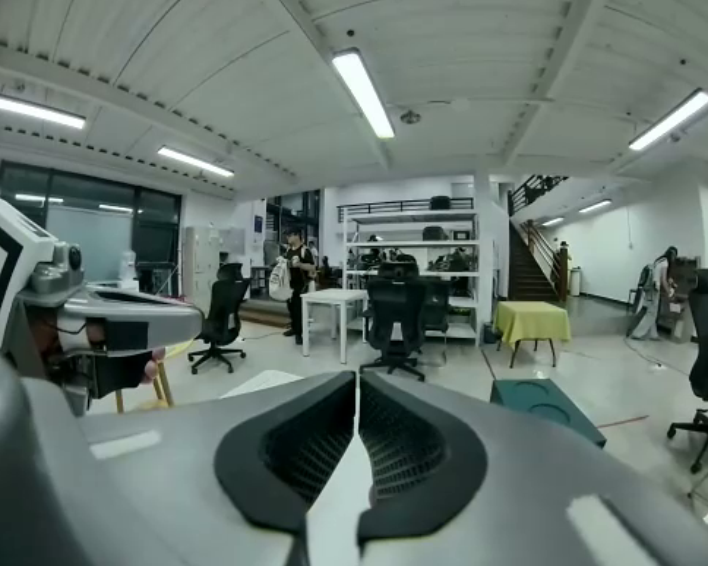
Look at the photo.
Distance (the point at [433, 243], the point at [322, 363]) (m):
2.07
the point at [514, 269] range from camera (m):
4.78
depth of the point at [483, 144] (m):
2.57
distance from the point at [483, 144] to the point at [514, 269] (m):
3.51
